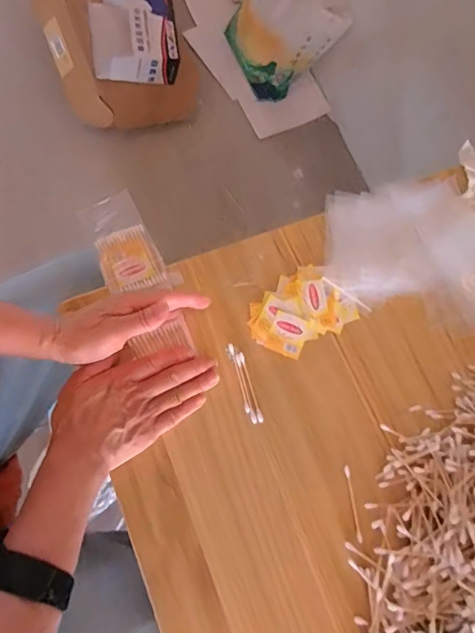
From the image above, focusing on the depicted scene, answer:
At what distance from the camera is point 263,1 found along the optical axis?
104.5 centimetres

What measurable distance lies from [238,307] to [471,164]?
35.4 centimetres

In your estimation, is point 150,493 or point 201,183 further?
point 201,183

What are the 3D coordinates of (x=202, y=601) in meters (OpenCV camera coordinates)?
(-0.036, 0.278, 0.435)

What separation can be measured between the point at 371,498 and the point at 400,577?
76 mm

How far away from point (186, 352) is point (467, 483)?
0.311 metres

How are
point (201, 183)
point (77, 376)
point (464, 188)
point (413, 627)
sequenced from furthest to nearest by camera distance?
point (201, 183), point (464, 188), point (413, 627), point (77, 376)

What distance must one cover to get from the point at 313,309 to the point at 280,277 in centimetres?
5.2

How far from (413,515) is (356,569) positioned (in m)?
0.080

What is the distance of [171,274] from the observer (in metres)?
0.463

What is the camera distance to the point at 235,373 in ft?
1.531

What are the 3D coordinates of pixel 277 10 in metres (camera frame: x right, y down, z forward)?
(0.101, -0.778, 1.041)

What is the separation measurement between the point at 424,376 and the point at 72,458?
0.387 m

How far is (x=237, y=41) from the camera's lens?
1.209 m

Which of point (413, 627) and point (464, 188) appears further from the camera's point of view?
point (464, 188)

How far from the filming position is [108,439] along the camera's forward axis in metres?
0.388

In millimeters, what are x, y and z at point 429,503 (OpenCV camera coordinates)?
(194, 189, 470)

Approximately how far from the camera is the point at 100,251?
46.1 cm

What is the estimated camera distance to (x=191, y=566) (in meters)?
0.427

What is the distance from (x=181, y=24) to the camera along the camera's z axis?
134.1 cm

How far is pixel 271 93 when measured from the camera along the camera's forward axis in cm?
125.7

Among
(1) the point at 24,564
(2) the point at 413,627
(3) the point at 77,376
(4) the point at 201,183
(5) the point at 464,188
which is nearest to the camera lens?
(1) the point at 24,564

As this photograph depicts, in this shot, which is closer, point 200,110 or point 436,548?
point 436,548
